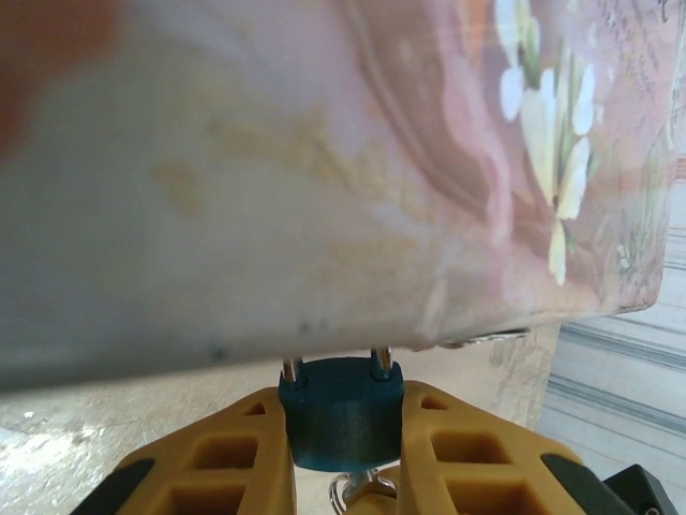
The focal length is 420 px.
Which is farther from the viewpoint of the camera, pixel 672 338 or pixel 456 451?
pixel 672 338

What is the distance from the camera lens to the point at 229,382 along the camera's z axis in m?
0.14

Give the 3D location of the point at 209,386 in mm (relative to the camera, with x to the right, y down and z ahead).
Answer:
(-42, 43, 136)

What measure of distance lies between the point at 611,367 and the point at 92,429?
23.08 inches

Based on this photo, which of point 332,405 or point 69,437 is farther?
point 69,437

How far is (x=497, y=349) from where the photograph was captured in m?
0.34

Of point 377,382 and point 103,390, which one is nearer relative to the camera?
point 377,382

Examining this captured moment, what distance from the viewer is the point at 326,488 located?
0.20 m

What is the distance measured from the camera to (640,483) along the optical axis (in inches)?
5.30

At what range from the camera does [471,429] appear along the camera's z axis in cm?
7.1

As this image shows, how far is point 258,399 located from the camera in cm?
8.5

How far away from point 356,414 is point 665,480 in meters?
0.59

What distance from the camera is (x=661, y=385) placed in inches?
19.22

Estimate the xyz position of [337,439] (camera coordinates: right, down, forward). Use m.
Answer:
(0.000, 0.035, 0.079)

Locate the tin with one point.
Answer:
(323, 162)

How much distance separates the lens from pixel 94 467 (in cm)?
11.3

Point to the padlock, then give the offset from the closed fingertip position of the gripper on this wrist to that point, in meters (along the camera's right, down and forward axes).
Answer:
(342, 414), offset (0.000, -0.004, -0.015)
